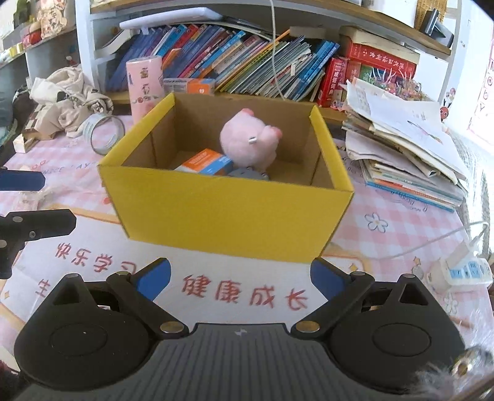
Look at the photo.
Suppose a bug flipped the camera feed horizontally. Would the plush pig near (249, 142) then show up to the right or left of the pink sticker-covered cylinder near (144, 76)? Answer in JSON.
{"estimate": "left"}
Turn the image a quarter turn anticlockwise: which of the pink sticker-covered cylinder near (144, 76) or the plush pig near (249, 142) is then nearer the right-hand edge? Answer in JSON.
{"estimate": "the plush pig"}
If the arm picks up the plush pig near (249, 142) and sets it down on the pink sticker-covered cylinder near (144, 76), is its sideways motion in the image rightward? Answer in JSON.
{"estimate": "no"}
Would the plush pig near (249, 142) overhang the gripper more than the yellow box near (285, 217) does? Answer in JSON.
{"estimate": "no"}
